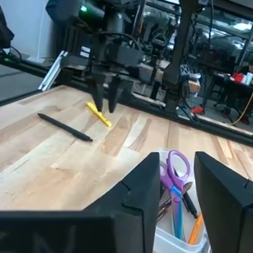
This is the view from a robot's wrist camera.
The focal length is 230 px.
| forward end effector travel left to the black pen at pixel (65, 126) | 36 cm |
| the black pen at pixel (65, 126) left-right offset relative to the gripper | left: 21 cm |
